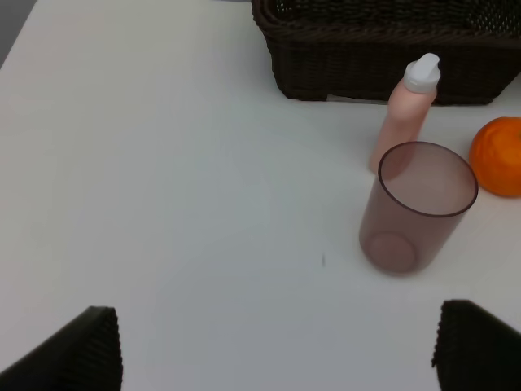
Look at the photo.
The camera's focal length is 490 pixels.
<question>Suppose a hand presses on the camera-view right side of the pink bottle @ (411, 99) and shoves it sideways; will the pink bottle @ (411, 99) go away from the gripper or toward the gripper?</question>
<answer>Toward the gripper.</answer>
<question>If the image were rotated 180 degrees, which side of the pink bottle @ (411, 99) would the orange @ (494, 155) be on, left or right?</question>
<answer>Left.</answer>
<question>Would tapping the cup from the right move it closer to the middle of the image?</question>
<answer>Yes.</answer>
